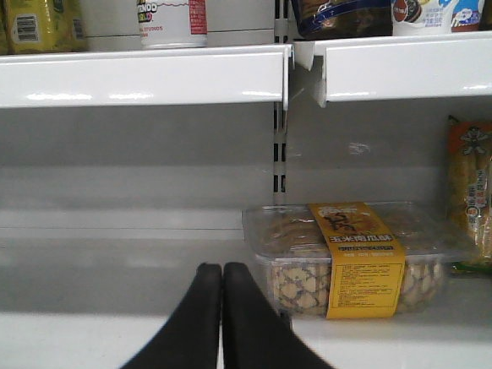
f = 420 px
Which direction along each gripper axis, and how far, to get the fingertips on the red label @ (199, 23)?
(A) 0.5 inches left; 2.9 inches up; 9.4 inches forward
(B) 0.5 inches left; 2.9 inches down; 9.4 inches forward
A
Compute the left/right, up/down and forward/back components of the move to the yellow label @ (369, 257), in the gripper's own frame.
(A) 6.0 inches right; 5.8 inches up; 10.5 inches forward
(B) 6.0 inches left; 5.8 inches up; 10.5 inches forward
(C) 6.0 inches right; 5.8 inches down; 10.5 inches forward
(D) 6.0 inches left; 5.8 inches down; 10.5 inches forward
C
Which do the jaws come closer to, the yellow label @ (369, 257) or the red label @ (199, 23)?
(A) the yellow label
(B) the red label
B
